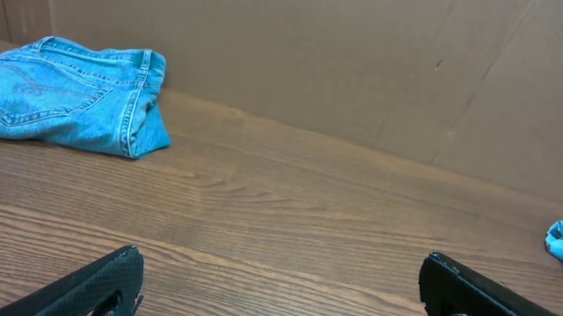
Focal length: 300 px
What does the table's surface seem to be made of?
Wood, or a wood-look material
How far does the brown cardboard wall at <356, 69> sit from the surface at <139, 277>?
The distance of the surface at <139, 277> from the brown cardboard wall at <356, 69> is about 55.4 cm.
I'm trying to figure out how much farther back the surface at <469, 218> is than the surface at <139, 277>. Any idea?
The front-to-back separation from the surface at <139, 277> back to the surface at <469, 218> is 40.3 cm.
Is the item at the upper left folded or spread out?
Folded
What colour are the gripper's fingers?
The gripper's fingers are black.
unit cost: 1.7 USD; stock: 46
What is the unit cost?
1.7 USD
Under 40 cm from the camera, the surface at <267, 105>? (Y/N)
N
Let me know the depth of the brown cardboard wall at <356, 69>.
From the lens, the brown cardboard wall at <356, 69> is about 56.9 cm away.
